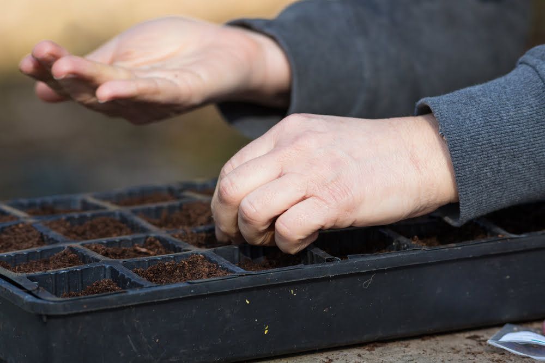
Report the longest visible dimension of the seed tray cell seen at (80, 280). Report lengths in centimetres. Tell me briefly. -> around 5.6 centimeters
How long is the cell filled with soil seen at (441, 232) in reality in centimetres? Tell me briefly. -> It's about 6.2 centimeters long.
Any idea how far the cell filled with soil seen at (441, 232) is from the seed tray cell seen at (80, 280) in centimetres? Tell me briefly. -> It's about 20.9 centimeters.
